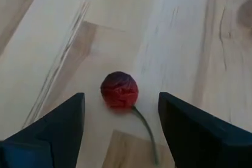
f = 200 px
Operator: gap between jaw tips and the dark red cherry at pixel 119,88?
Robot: 1.0 cm from the fingertips.
